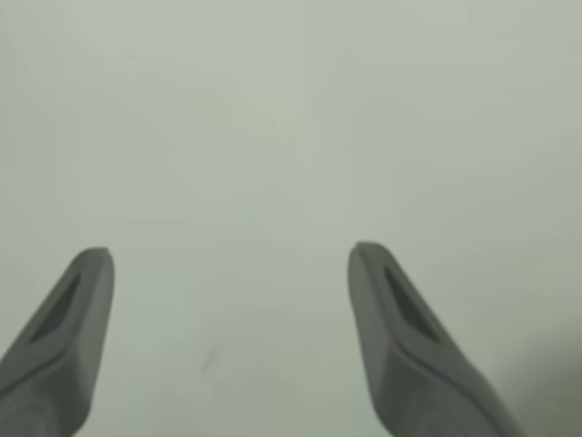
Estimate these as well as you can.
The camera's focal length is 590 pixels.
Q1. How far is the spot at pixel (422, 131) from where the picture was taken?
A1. Around 43.6cm

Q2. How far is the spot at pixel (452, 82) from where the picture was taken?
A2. Around 41.9cm

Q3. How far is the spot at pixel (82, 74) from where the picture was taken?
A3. Around 44.8cm

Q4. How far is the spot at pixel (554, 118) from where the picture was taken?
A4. Around 42.1cm

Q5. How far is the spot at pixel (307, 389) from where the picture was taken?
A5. Around 55.0cm

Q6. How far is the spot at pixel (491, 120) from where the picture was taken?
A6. Around 42.8cm

